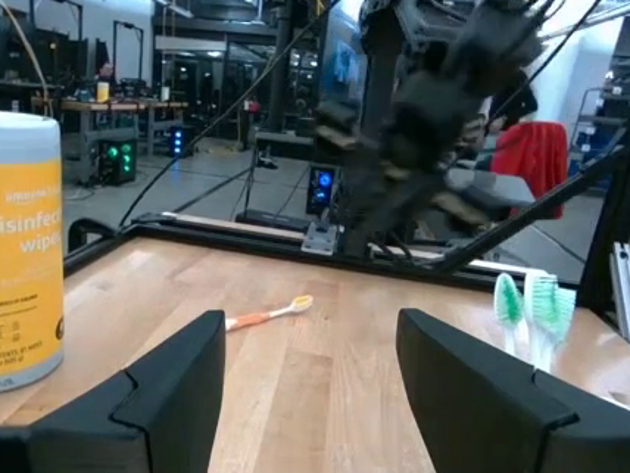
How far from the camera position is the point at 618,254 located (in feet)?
2.356

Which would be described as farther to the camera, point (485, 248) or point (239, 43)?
point (239, 43)

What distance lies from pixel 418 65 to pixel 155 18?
5757 millimetres

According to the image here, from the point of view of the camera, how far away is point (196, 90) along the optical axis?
5.501m

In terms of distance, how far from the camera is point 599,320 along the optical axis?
0.716 m

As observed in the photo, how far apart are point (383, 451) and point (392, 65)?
540 millimetres

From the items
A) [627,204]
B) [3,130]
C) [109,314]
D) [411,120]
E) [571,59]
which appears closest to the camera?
[3,130]

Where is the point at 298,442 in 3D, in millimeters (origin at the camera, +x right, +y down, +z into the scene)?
(-14, 159, 366)

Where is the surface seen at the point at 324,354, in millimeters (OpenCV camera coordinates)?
(9, 124, 503)

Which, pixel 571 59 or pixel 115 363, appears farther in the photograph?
pixel 571 59

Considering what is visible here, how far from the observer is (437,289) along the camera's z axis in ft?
2.451

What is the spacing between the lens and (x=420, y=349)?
0.095 m

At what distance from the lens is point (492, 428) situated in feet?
0.235

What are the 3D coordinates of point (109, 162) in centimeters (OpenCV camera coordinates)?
(-213.4, -76.6, 475.6)

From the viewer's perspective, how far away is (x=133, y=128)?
16.687 feet

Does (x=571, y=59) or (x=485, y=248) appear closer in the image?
(x=485, y=248)

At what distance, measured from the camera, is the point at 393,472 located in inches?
13.90

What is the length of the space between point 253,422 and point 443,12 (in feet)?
1.607

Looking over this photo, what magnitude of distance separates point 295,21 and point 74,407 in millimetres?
1476

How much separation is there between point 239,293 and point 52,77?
14.966 ft

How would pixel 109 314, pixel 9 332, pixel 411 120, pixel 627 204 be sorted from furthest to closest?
pixel 627 204, pixel 109 314, pixel 411 120, pixel 9 332

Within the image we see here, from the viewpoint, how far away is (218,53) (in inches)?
214.89

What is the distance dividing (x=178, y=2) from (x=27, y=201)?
19.171 ft
